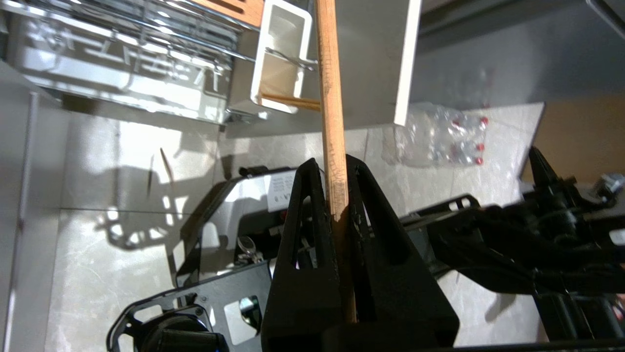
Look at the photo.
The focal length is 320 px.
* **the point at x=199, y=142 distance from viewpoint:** 1033 mm
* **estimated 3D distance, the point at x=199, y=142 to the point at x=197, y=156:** 47 mm
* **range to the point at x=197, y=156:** 1042 mm
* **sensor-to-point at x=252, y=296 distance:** 494 mm
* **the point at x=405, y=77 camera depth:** 346 mm
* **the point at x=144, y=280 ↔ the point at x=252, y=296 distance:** 645 mm
